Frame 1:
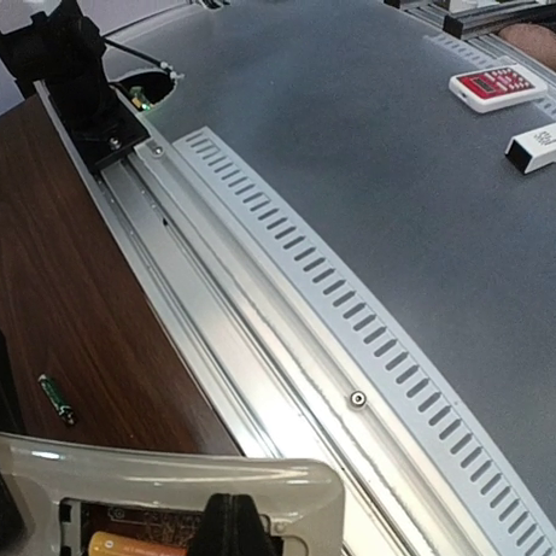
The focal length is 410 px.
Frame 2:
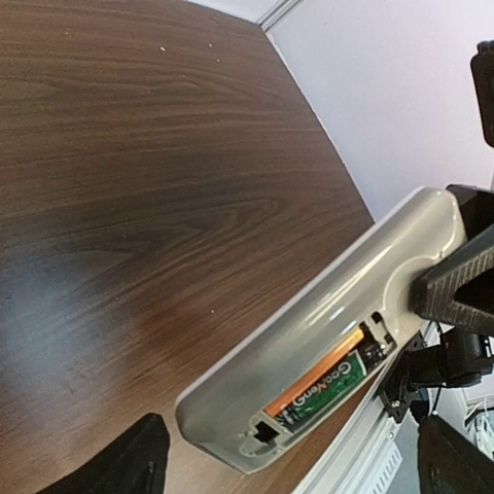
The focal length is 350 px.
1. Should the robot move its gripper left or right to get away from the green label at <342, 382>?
left
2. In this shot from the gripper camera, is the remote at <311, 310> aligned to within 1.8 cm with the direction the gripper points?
No.
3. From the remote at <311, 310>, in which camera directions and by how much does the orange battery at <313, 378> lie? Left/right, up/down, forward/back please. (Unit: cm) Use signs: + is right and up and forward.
0.1, -2.3, 0.2
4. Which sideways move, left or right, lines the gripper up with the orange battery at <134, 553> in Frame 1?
left
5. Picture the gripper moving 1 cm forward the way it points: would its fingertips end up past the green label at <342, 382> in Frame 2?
No.
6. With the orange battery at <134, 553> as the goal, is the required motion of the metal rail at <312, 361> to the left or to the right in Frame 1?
left
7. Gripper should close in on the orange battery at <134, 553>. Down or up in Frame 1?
down
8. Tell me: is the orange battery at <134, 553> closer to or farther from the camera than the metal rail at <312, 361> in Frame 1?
closer
